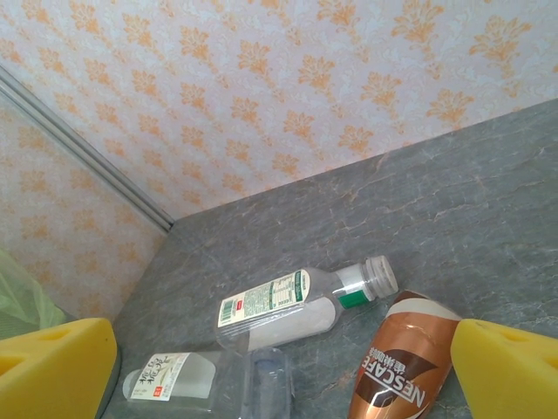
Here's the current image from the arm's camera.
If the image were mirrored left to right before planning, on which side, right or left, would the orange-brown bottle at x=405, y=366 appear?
left
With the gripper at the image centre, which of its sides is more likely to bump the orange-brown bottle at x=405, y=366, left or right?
right
